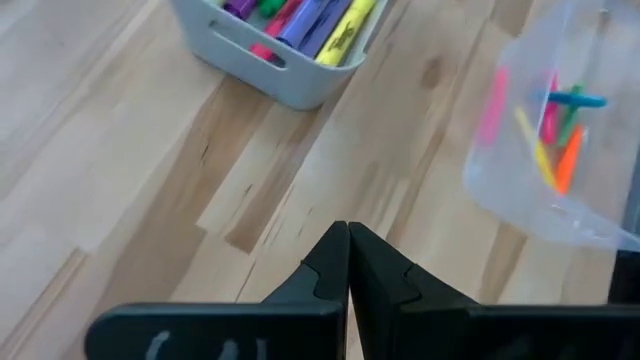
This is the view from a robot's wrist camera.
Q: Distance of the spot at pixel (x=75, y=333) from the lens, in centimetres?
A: 19.7 cm.
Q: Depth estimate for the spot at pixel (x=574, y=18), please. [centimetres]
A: 36.4 cm.
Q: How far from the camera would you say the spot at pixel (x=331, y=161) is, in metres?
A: 0.260 m.
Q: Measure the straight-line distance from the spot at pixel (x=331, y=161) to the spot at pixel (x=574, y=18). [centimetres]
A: 34.3 cm.
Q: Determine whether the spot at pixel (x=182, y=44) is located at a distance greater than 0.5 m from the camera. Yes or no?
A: No.
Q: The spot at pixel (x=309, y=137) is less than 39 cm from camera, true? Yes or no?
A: Yes.
